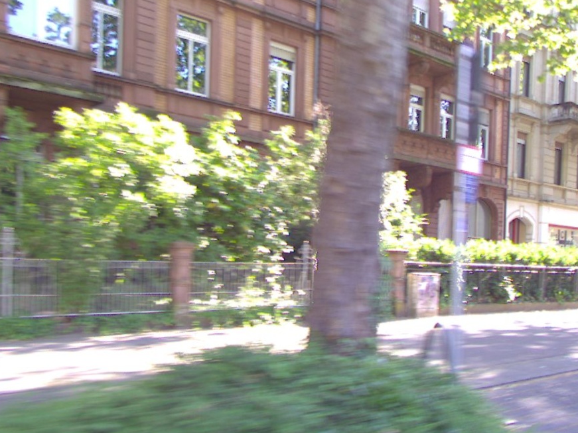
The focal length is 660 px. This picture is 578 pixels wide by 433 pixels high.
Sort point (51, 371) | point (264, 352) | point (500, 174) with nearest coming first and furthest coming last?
point (264, 352) < point (51, 371) < point (500, 174)

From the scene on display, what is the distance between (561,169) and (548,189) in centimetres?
245

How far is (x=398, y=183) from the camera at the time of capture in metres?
24.4

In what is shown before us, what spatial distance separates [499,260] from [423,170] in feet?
20.3

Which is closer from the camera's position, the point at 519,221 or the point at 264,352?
the point at 264,352

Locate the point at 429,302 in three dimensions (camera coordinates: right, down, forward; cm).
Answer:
(327, 195, 1535)

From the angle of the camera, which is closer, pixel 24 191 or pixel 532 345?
pixel 532 345

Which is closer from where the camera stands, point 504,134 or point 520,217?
point 504,134

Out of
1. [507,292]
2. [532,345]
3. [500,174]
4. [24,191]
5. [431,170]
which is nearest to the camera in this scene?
[532,345]

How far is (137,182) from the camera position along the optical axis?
12757mm

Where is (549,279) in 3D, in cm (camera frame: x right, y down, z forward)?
(802, 190, 2048)

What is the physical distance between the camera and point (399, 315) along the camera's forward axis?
1472 cm

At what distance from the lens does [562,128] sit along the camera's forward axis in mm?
31908

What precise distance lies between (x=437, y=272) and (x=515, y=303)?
14.1ft

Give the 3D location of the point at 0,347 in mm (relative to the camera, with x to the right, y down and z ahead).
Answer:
(-3779, 1656, 8426)

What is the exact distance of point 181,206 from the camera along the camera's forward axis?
500 inches

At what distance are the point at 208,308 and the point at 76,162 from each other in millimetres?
3345

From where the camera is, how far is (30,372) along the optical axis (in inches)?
278

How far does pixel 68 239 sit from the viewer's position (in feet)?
32.1

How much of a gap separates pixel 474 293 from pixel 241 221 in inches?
317

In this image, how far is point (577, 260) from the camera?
21467mm

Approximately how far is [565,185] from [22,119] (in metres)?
26.8

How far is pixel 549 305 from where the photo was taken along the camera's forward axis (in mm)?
19787
